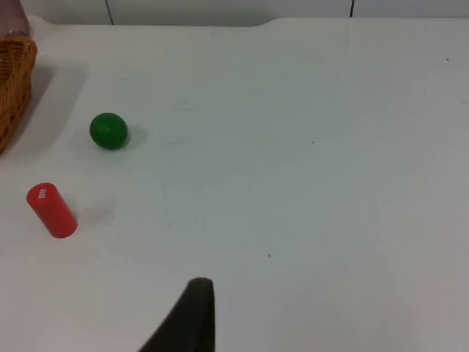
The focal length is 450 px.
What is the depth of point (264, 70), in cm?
65.4
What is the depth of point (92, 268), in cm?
44.7
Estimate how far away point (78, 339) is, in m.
0.399
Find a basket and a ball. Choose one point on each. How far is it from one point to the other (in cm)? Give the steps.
Basket: pixel (15, 81), depth ~ 56.0 cm
Ball: pixel (108, 131), depth ~ 53.7 cm
Gap across the image ~ 13.8 cm
Depth gap = 56.0 - 53.7 = 2.3 cm
Distance = sqrt(gap across the image**2 + depth gap**2) = sqrt(13.8**2 + 2.3**2) = 14.0 cm
